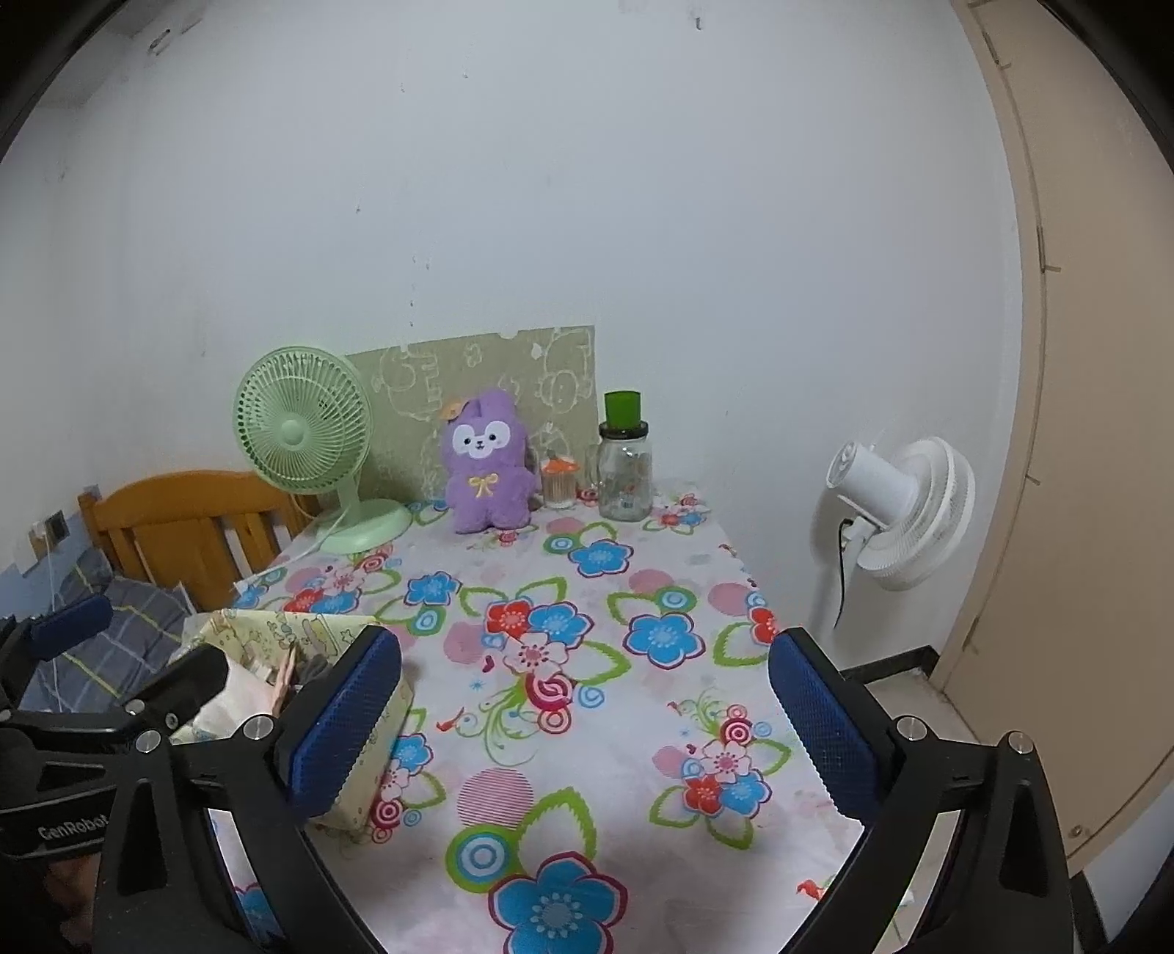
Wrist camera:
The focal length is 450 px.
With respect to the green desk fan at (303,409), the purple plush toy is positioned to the right in the frame.
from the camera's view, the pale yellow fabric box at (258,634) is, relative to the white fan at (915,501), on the left.
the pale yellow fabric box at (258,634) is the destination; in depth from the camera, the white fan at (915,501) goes closer
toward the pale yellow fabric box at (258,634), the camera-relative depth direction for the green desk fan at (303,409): closer
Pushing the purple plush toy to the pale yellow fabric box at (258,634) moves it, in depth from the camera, closer
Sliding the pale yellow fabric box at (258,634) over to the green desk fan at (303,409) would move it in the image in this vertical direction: up.
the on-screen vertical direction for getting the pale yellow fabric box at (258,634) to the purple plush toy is up
